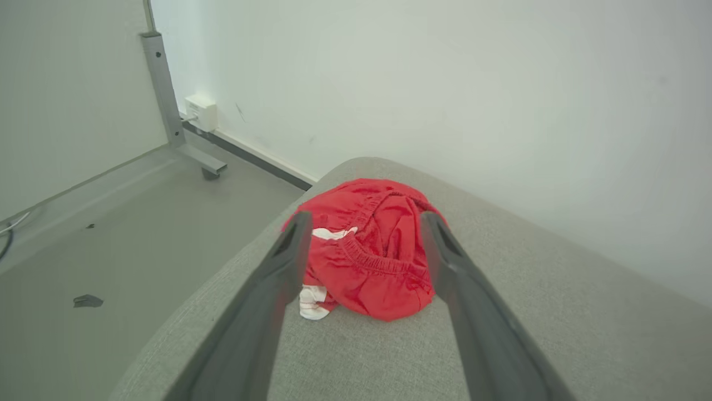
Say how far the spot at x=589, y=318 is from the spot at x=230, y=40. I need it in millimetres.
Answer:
Approximately 900 mm.
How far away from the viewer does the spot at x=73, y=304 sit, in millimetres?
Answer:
Approximately 510 mm.
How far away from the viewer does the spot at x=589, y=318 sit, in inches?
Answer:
Approximately 11.8 in.
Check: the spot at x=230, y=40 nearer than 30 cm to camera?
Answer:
No.
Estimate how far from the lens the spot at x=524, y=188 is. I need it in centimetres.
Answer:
Approximately 56.4 cm.
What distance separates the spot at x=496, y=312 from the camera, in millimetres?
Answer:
Approximately 65 mm.
